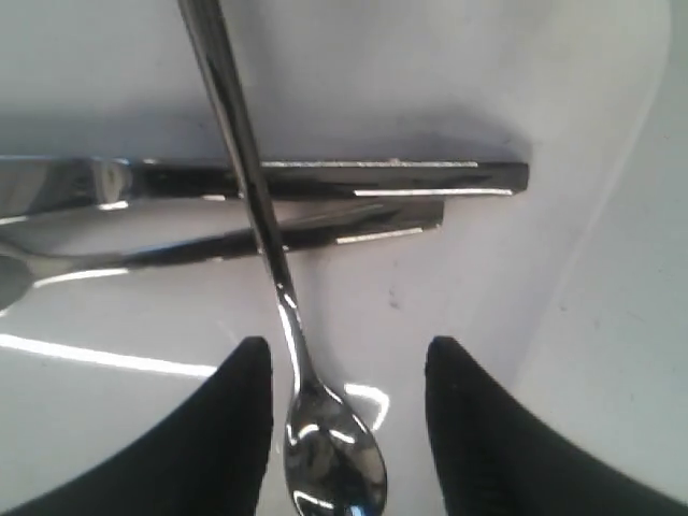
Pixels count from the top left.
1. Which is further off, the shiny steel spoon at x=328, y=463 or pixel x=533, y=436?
The shiny steel spoon at x=328, y=463 is further.
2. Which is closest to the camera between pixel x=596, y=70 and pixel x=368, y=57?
It looks like pixel x=368, y=57 is nearer.
